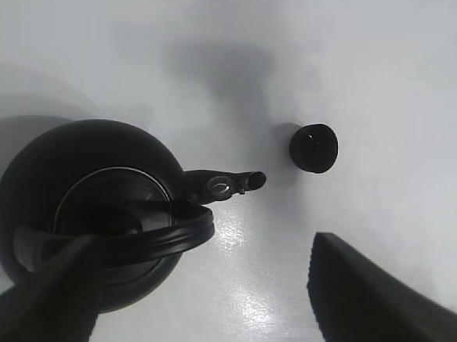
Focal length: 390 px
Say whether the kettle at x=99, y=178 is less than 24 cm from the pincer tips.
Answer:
yes
